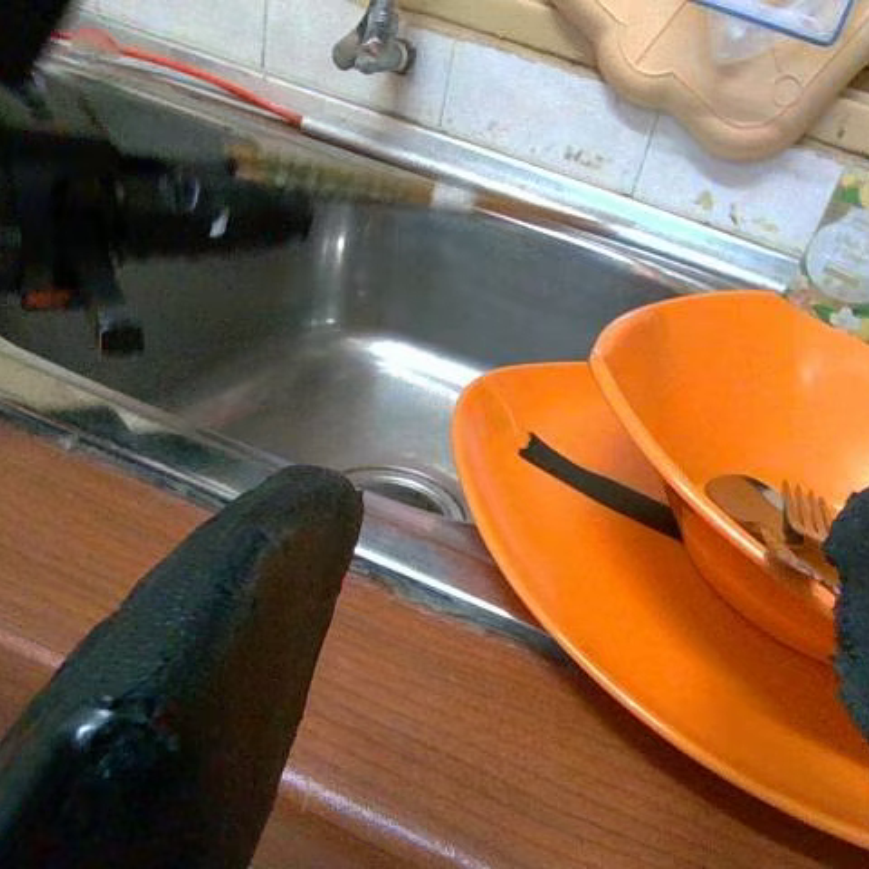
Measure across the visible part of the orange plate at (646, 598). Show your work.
Physical size: about 17.2 cm
Edges: (474, 385), (839, 835)
Apparent size = sqrt((839 - 474)^2 + (835 - 385)^2) = 579 px
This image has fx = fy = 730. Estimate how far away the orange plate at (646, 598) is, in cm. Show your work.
Distance = focal length * physical size / apparent size = 730 * 17.2 / 579 = 21.7 cm
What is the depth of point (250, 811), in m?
0.070
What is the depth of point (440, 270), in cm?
58.9
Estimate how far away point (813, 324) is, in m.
0.308
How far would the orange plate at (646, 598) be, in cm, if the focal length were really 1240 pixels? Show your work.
Distance = focal length * physical size / apparent size = 1240 * 17.2 / 579 = 36.8 cm
